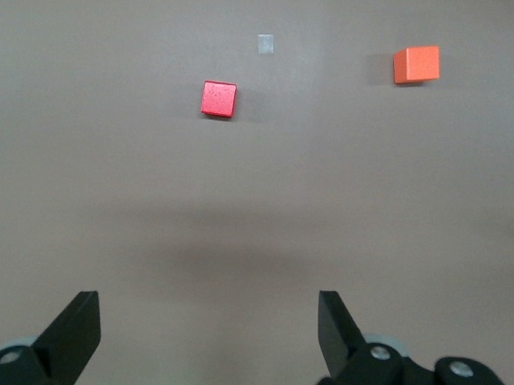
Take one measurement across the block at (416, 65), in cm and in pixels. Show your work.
True size: about 5.4 cm
Edge pixels: (415, 46), (417, 81)
Size in pixels = sqrt((417 - 415)^2 + (81 - 46)^2) = 35 px
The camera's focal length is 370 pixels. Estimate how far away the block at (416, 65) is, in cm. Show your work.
Depth = focal length * true size / size in pixels = 370 * 5.4 / 35 = 57.1 cm
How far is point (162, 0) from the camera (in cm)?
60.2
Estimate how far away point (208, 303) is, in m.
0.653
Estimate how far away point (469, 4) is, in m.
0.599
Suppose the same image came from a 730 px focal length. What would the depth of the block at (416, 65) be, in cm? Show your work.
Depth = focal length * true size / size in pixels = 730 * 5.4 / 35 = 112.6 cm
